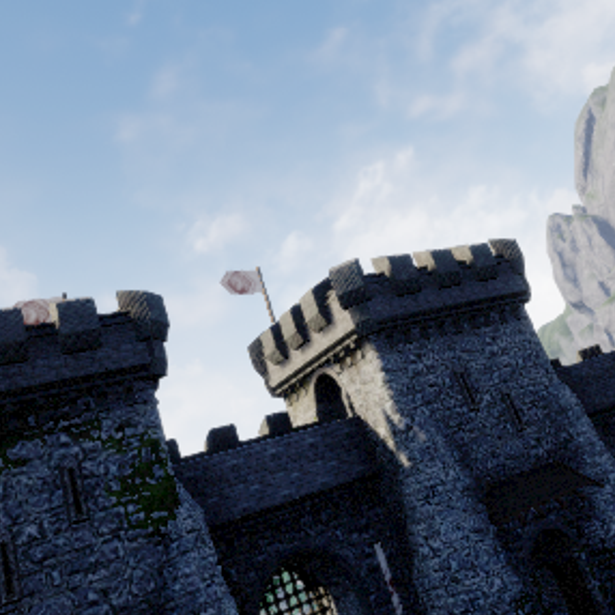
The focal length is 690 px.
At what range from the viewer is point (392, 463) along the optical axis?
31042 mm

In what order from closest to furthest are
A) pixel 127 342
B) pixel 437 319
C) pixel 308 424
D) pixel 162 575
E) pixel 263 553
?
1. pixel 162 575
2. pixel 127 342
3. pixel 263 553
4. pixel 437 319
5. pixel 308 424

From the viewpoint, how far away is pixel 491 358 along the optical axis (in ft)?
110

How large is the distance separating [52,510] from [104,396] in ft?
13.1

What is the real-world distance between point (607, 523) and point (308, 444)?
13.4m

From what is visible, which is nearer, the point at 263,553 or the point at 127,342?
the point at 127,342

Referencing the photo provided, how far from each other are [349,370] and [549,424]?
969 cm

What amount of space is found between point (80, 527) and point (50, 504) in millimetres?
1240

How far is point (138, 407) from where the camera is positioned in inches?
997

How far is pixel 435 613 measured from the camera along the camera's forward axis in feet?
94.2

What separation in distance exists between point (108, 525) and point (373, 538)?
12.3 metres

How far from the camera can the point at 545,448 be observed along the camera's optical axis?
3286cm

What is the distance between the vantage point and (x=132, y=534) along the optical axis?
2373cm

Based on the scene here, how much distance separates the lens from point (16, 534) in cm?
2221

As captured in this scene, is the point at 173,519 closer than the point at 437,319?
Yes

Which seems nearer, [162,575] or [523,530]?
[162,575]

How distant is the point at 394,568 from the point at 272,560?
5691 millimetres

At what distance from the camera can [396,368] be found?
30927mm

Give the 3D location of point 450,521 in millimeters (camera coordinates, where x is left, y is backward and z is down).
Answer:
(-5564, -28617, 8177)

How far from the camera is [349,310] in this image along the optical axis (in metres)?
30.9

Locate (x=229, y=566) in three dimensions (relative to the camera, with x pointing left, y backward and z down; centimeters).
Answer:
(311, -2802, 978)

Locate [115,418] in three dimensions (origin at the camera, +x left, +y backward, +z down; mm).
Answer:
(6863, -24808, 3747)

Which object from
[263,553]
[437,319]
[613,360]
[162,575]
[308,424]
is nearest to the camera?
[162,575]
